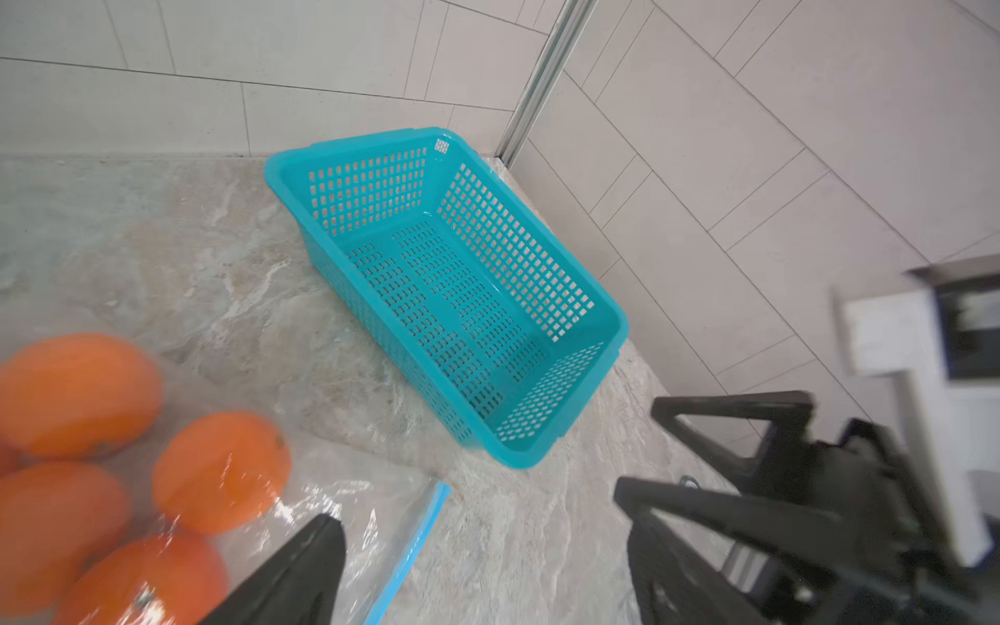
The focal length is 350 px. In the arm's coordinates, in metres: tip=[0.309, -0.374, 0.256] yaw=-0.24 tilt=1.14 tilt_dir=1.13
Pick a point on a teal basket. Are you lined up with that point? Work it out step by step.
Teal basket: at (501, 328)
Going straight down, the gripper lands at: (361, 570)
Gap right in the image ≈ 0.130 m
Gap up in the image ≈ 0.256 m
Image right, in the arm's axes = (cos(yaw), sin(yaw)) = (cos(-0.24), sin(-0.24)) = (0.971, -0.238)
Image up, in the arm's axes = (-sin(yaw), cos(yaw)) = (0.238, 0.971)
Move = gap right * image right + gap up * image up = 0.130 * (0.971, -0.238) + 0.256 * (0.238, 0.971) = (0.187, 0.218) m
Goal = tip + move = (0.309, -0.374) + (0.187, 0.218) = (0.496, -0.156) m
Distance to move = sqrt(0.187^2 + 0.218^2) = 0.287 m
Lined up (within 0.02 m)? 0.287 >= 0.02, so no
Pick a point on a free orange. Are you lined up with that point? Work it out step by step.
Free orange: at (224, 467)
Going straight down, the gripper lands at: (361, 570)
Gap right in the image ≈ -0.106 m
Gap up in the image ≈ 0.048 m
Image right, in the arm's axes = (cos(yaw), sin(yaw)) = (cos(-0.24), sin(-0.24)) = (0.971, -0.238)
Image up, in the arm's axes = (-sin(yaw), cos(yaw)) = (0.238, 0.971)
Move = gap right * image right + gap up * image up = -0.106 * (0.971, -0.238) + 0.048 * (0.238, 0.971) = (-0.092, 0.072) m
Goal = tip + move = (0.309, -0.374) + (-0.092, 0.072) = (0.217, -0.302) m
Distance to move = sqrt((-0.092)^2 + 0.072^2) = 0.117 m
Lined up (within 0.02 m)? 0.117 >= 0.02, so no
